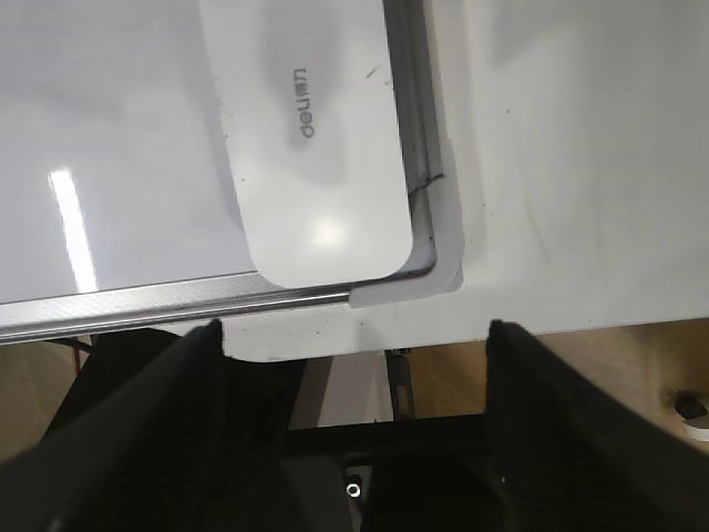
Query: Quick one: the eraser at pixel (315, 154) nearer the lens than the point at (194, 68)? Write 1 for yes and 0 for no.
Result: 1
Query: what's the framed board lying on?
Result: It's lying on a white tabletop.
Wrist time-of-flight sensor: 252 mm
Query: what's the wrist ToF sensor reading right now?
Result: The wrist time-of-flight sensor reads 252 mm.
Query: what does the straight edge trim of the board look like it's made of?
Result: The trim looks like silver-coloured metal, probably aluminium.
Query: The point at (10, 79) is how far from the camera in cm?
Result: about 22.4 cm
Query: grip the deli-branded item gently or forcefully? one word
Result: Gently
